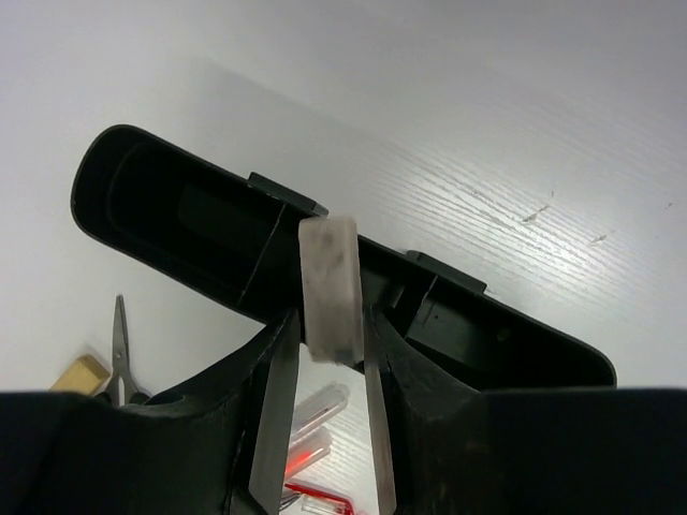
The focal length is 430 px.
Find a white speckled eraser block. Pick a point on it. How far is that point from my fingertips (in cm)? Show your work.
Where the fingertips would meet: at (330, 315), depth ~ 14.9 cm
White speckled eraser block: at (327, 240), depth ~ 15.5 cm
Ahead = object depth - fingertip depth = 15.5 - 14.9 = 0.6 cm
Right of the fingertips ~ -0.1 cm
Down from the fingertips ~ -2.6 cm
Distance = sqrt(ahead**2 + right**2 + down**2) = sqrt(0.6**2 + (-0.1)**2 + (-2.6)**2) = 2.7 cm
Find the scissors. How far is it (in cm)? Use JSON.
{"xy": [134, 396], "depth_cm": 28.0}
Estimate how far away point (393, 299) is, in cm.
26.7
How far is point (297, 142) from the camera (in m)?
0.270
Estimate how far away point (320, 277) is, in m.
0.154
